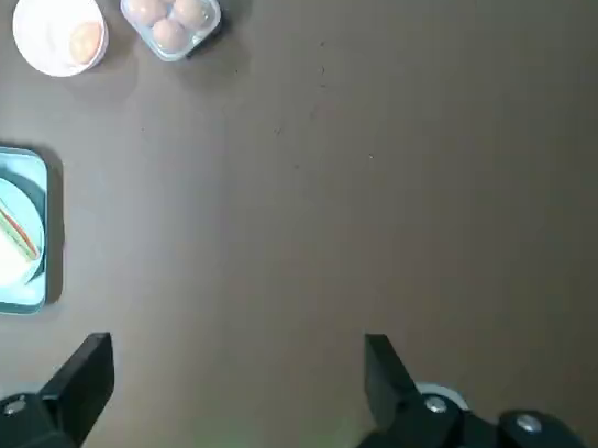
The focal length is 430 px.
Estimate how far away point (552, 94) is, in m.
0.576
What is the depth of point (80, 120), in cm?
60.3
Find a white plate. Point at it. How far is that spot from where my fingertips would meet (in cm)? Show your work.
Where the fingertips would meet: at (241, 339), depth ≈ 15.6 cm
White plate: at (52, 8), depth ≈ 56.3 cm
Ahead = object depth - fingertip depth = 56.3 - 15.6 = 40.7 cm
Right of the fingertips ≈ -27.5 cm
Down from the fingertips ≈ -29.8 cm
Distance = sqrt(ahead^2 + right^2 + down^2) = sqrt(40.7^2 + (-27.5)^2 + (-29.8)^2) = 57.5 cm
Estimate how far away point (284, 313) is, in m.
0.636
